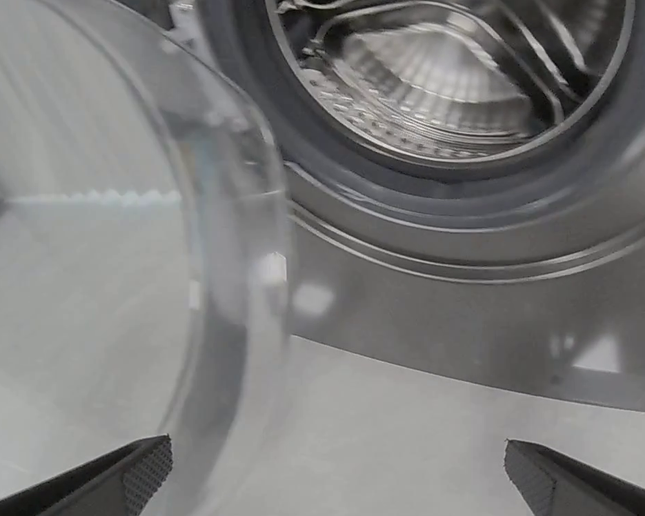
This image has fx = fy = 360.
Seen from the camera, point (383, 154) lies at a depth of 35 cm.
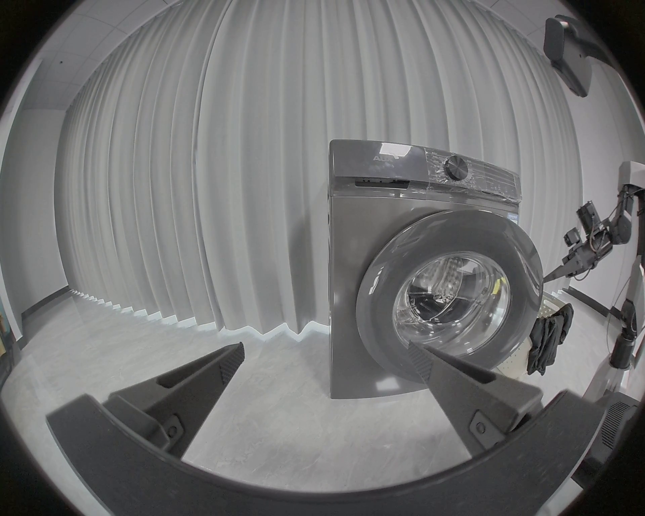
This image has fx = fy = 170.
Seen from the camera, point (368, 148) lies at a depth of 33 cm.
